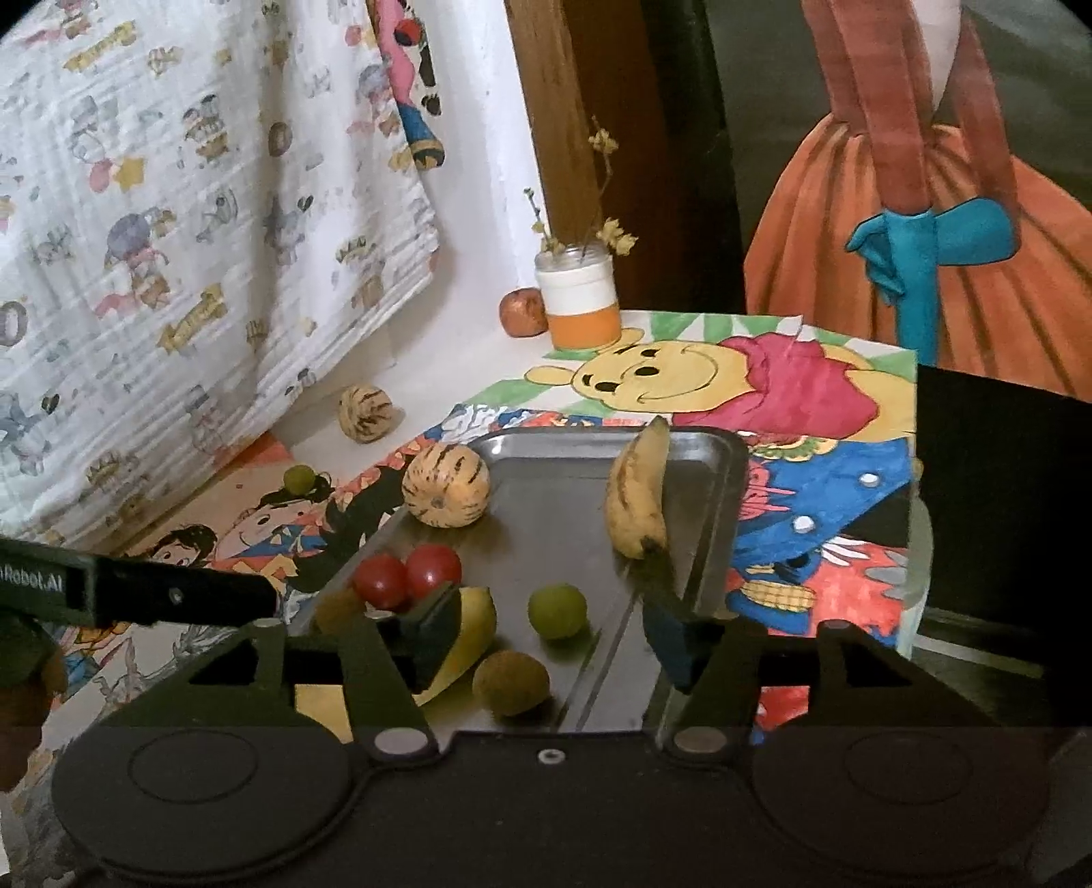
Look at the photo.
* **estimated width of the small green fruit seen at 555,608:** 2.6 centimetres
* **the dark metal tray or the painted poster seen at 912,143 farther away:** the painted poster
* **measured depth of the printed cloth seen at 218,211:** 32.3 centimetres
